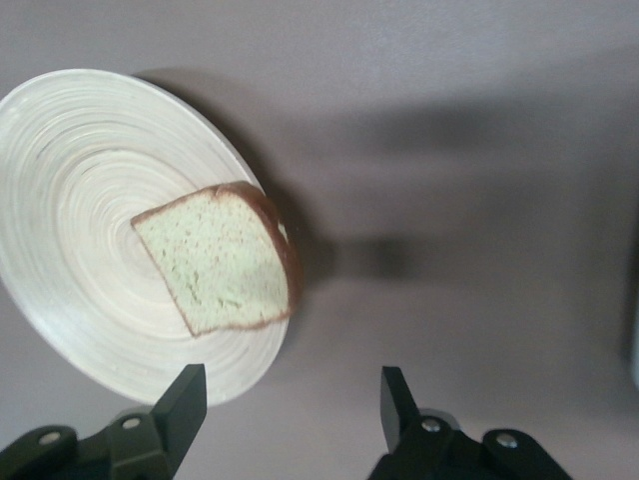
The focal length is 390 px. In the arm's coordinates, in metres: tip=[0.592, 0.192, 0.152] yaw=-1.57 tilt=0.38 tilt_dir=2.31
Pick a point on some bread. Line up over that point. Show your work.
Bread: pixel (221, 249)
Spot straight below the gripper: (362, 247)
Gap right in the image ≈ -0.095 m
Gap up in the image ≈ 0.009 m
Image right, in the arm's axes = (cos(yaw), sin(yaw)) = (cos(-1.57), sin(-1.57)) = (0.001, -1.000)
Image up, in the arm's axes = (-sin(yaw), cos(yaw)) = (1.000, 0.001)
Move = gap right × image right + gap up × image up = -0.095 × (0.001, -1.000) + 0.009 × (1.000, 0.001) = (0.009, 0.095) m
Goal = tip + move = (0.592, 0.192) + (0.009, 0.095) = (0.601, 0.287) m
Distance to move = √(0.009² + 0.095²) = 0.095 m
Lined up before the move (within 0.02 m)? 0.095 ≥ 0.02, so no
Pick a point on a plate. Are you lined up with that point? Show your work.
Plate: pixel (101, 147)
Spot straight below the gripper: (362, 247)
Gap right in the image ≈ -0.214 m
Gap up in the image ≈ 0.075 m
Image right, in the arm's axes = (cos(yaw), sin(yaw)) = (cos(-1.57), sin(-1.57)) = (0.001, -1.000)
Image up, in the arm's axes = (-sin(yaw), cos(yaw)) = (1.000, 0.001)
Move = gap right × image right + gap up × image up = -0.214 × (0.001, -1.000) + 0.075 × (1.000, 0.001) = (0.075, 0.214) m
Goal = tip + move = (0.592, 0.192) + (0.075, 0.214) = (0.667, 0.406) m
Distance to move = √(0.075² + 0.214²) = 0.227 m
Lined up (within 0.02 m)? 0.227 ≥ 0.02, so no
